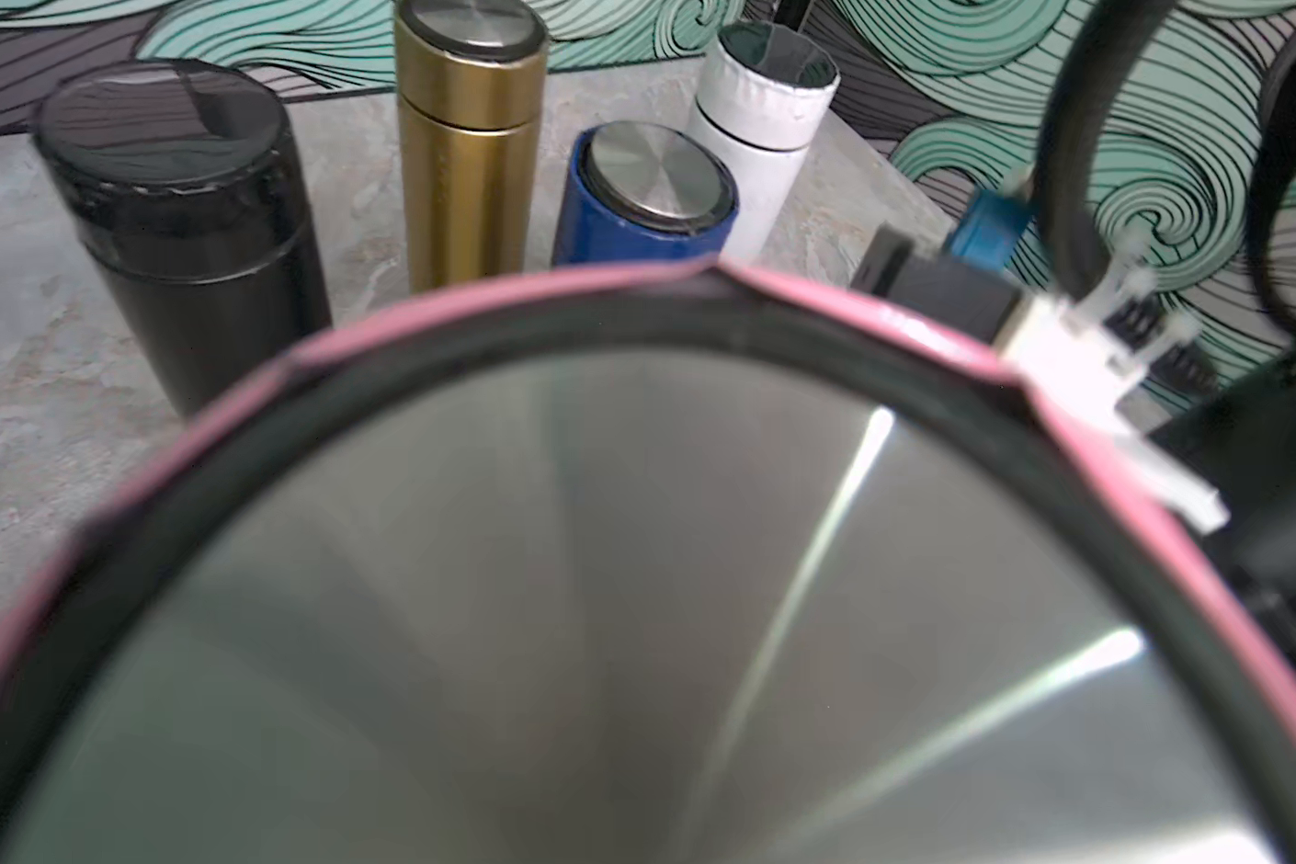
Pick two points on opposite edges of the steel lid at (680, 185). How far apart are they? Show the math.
Physical size ~ 5.5 cm
Endpoints: (586, 151), (734, 205)
Apparent size = sqrt((734 - 586)**2 + (205 - 151)**2) = 158 px
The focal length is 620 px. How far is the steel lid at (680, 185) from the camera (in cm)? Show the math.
Distance from the camera = focal length * physical size / apparent size = 620 * 5.5 / 158 = 21.6 cm
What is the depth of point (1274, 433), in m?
0.144
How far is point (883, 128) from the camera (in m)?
0.802
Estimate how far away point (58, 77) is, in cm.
47.8
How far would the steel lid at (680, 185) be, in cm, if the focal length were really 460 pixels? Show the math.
Distance from the camera = focal length * physical size / apparent size = 460 * 5.5 / 158 = 16.0 cm
